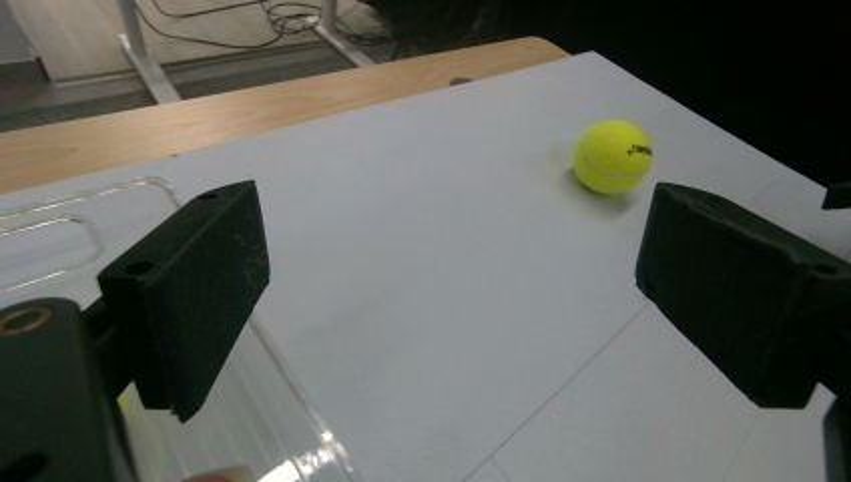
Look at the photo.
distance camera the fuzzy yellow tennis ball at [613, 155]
Approx. 14.4 in
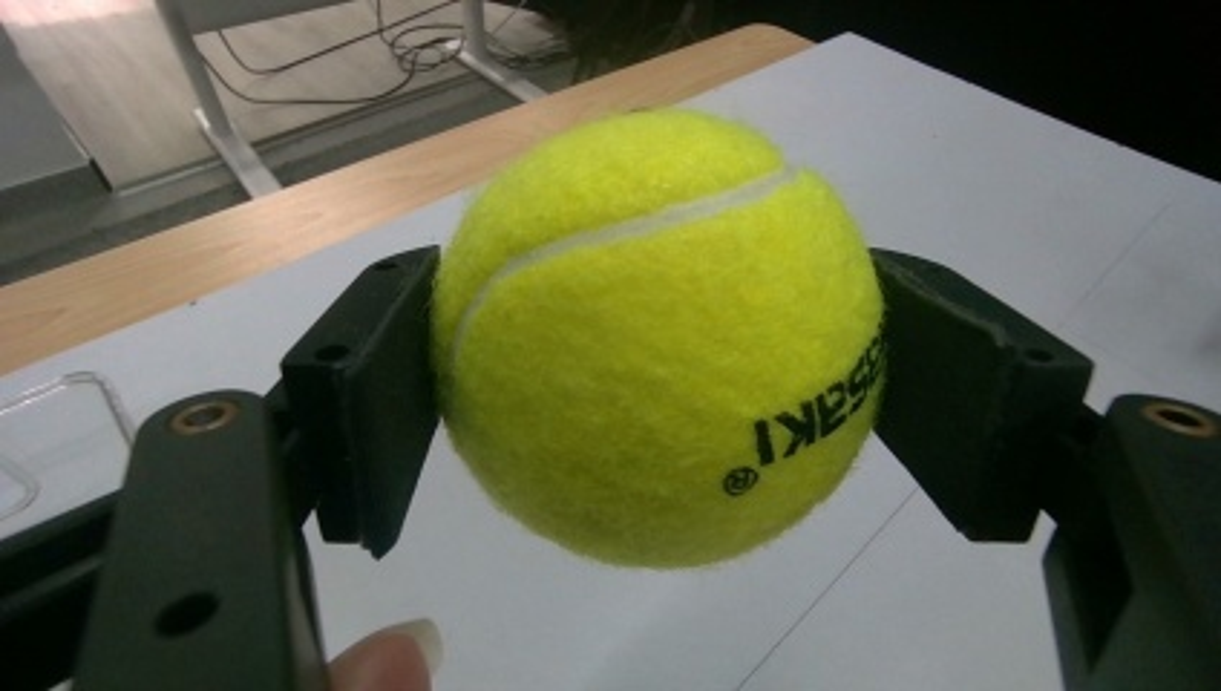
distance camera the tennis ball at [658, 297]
Approx. 3.0 in
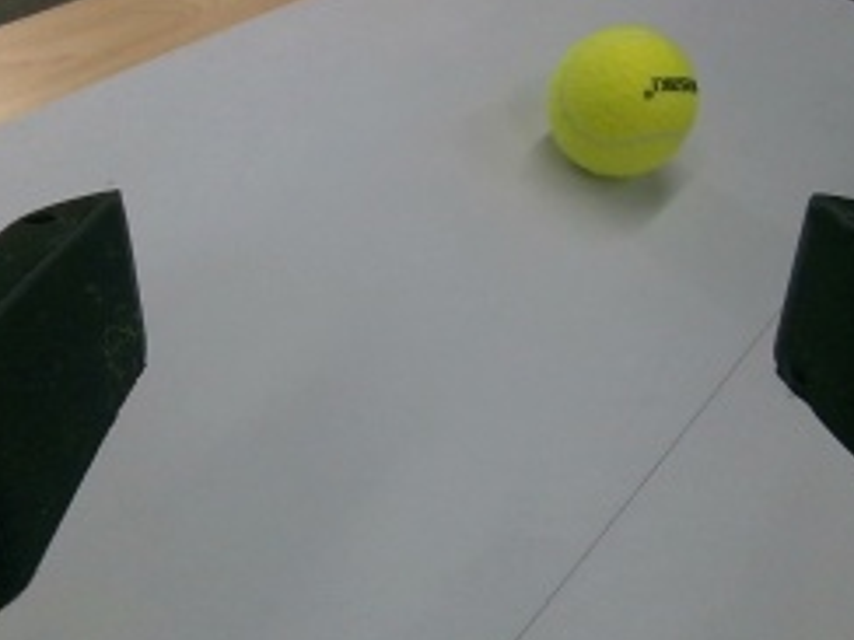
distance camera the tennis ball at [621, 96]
Approx. 12.5 in
